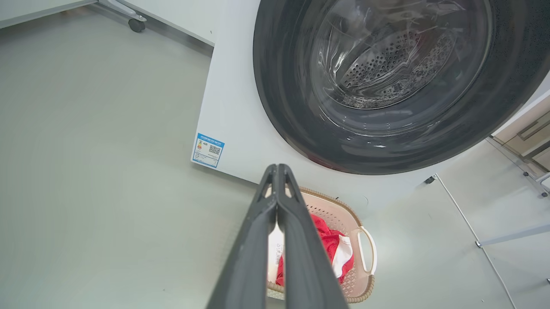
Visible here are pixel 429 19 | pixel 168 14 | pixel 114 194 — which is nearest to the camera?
pixel 429 19

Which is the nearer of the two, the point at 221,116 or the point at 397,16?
the point at 397,16

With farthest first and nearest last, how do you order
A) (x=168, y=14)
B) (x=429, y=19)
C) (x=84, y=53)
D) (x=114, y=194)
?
(x=168, y=14)
(x=84, y=53)
(x=114, y=194)
(x=429, y=19)

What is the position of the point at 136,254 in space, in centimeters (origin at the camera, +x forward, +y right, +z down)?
(41.7, -28.4, 18.5)

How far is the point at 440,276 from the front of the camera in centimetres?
83.6

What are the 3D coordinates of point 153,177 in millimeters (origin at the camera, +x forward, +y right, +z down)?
(528, -312, 33)

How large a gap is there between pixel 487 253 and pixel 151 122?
5.472 feet

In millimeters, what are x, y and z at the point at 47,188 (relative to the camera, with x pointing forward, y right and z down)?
(403, -469, 50)

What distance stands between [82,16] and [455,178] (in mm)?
2256

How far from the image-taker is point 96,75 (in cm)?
62.7

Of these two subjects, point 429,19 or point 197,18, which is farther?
point 197,18

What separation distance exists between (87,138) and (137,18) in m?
0.657

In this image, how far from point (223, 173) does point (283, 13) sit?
0.445 m

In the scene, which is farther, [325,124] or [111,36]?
[111,36]

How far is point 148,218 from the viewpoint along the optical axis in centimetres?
46.6

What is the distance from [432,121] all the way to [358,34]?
0.238m

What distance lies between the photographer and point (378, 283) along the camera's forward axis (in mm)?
658

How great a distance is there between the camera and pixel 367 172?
511 millimetres

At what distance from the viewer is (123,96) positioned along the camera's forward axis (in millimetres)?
627

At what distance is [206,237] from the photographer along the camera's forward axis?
502mm

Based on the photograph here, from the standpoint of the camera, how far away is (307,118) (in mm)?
445

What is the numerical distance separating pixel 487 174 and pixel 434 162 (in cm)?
191.3

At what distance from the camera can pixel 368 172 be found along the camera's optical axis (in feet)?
1.674
